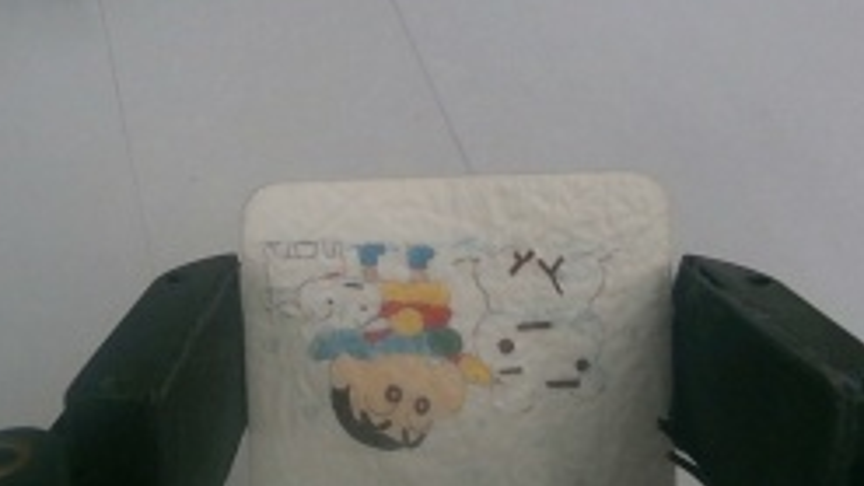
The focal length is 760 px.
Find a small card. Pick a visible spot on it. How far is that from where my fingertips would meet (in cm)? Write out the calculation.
Where the fingertips would meet: pixel (450, 312), depth ≈ 11.2 cm
Small card: pixel (456, 298), depth ≈ 8.7 cm
Forward = object depth − fingertip depth = 8.7 − 11.2 = -2.5 cm
Right of the fingertips ≈ -0.1 cm
Down from the fingertips ≈ -0.3 cm
Distance = √(forward² + right² + down²) = √((-2.5)² + (-0.1)² + (-0.3)²) = 2.5 cm
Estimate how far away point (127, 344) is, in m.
0.07
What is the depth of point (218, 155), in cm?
21.7
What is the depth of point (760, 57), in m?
0.24
